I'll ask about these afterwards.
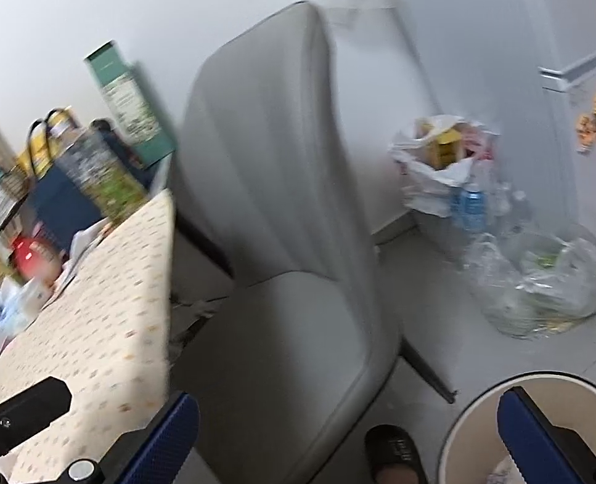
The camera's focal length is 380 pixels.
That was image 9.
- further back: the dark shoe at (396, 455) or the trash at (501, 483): The dark shoe
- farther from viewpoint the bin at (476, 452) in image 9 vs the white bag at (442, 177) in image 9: The white bag
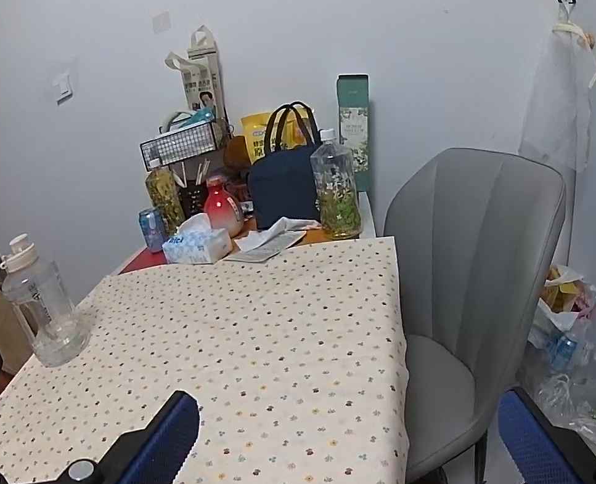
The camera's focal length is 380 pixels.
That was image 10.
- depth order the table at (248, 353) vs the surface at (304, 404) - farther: The table at (248, 353)
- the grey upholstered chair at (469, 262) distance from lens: 76 cm
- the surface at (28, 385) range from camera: 52 cm
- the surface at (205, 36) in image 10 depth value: 105 cm
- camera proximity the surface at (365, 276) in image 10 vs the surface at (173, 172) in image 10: The surface at (365, 276) in image 10
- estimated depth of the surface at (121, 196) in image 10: 134 cm
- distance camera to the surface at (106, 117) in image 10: 123 cm
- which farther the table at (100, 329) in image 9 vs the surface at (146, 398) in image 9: The table at (100, 329) in image 9
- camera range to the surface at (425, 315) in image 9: 105 cm
